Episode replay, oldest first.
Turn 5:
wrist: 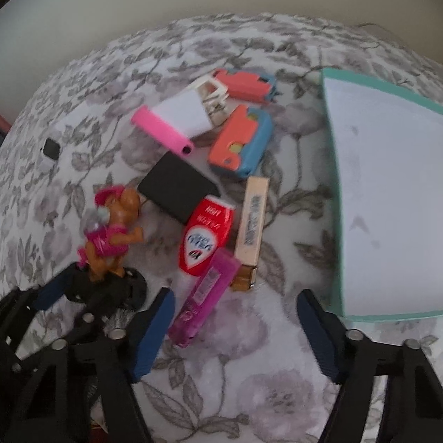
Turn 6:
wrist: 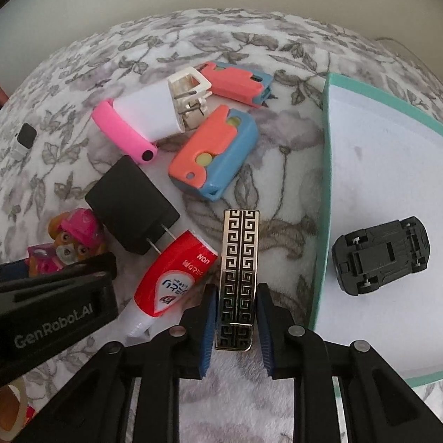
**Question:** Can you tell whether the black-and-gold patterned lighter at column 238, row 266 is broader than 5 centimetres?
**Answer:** no

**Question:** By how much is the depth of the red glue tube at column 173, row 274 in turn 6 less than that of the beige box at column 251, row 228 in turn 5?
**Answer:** 3.6 centimetres

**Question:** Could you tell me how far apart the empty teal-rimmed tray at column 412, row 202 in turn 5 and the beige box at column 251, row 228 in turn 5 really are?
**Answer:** 15.1 centimetres

